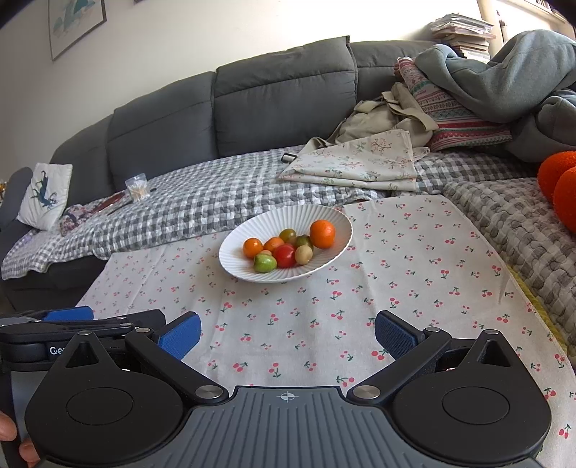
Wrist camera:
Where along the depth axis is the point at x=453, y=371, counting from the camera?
58 millimetres
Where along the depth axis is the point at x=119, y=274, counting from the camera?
526 millimetres
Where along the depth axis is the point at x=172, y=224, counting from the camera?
585 millimetres
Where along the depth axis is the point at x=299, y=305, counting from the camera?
350 millimetres
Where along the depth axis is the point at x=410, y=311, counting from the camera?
294 millimetres
